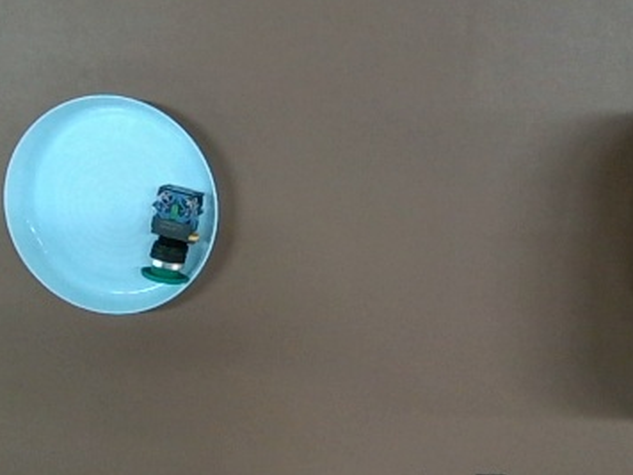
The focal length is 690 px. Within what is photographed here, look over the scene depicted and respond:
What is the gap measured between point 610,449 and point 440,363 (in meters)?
0.163

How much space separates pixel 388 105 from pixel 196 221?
0.183 metres

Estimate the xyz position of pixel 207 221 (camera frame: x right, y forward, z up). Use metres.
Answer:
(-0.092, 0.578, 0.014)

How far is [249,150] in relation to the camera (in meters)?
0.574

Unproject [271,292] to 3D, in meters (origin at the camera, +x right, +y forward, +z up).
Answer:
(-0.039, 0.594, -0.047)

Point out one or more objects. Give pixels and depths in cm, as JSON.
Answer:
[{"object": "switch", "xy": [173, 232], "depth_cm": 55.9}, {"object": "plate", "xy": [73, 196], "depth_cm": 59.5}]

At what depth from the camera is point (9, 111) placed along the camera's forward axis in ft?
1.935

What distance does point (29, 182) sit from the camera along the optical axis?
593 millimetres

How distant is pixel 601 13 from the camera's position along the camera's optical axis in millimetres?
527

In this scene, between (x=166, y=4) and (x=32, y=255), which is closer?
(x=166, y=4)

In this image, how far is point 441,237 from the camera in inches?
22.44

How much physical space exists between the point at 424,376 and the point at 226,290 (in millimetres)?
185

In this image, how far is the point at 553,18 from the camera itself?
1.742ft

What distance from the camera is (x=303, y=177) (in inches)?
22.57

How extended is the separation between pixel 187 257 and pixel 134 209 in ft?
0.208

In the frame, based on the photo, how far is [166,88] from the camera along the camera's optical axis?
572 mm
